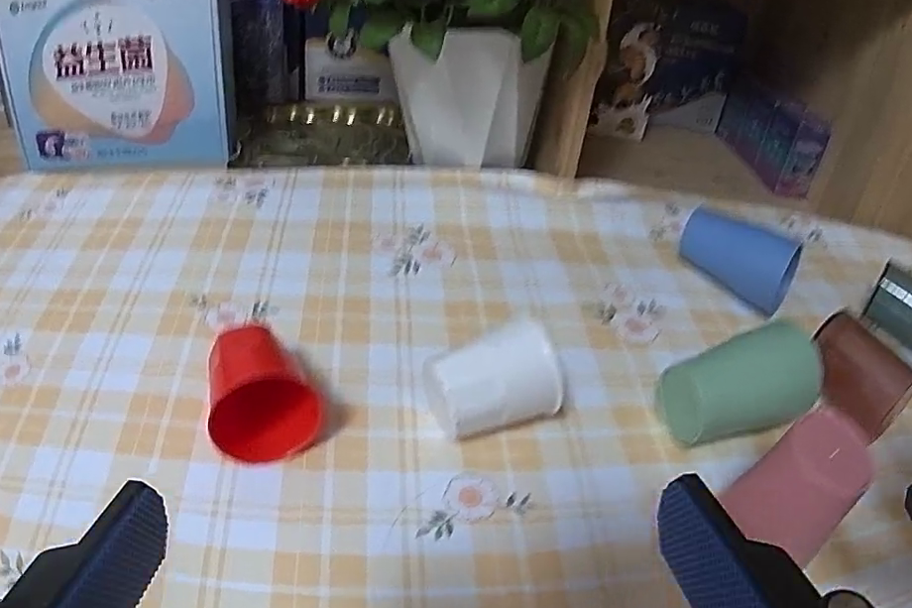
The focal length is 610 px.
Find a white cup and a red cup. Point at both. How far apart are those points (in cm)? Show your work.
White cup: pixel (503, 380), depth ≈ 34.0 cm
Red cup: pixel (266, 411), depth ≈ 35.8 cm
Offset across the image ≈ 14.0 cm
Depth offset = 35.8 − 34.0 = 1.8 cm
Straight-line distance = √(offset across the image² + depth offset²) = √(14.0² + 1.8²) = 14.1 cm
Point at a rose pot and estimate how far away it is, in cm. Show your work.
Position in the image: (470, 106)
Edges: (399, 97), (539, 97)
Span in the image = 539 − 399 = 140 px
Physical span ≈ 13.7 cm
Distance = focal length × physical span ÷ span in the image = 610 × 13.7 ÷ 140 = 59.7 cm
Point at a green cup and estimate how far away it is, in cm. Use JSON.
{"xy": [756, 380], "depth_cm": 34.3}
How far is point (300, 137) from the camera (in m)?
0.712
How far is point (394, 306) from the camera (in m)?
0.455
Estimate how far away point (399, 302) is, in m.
0.458
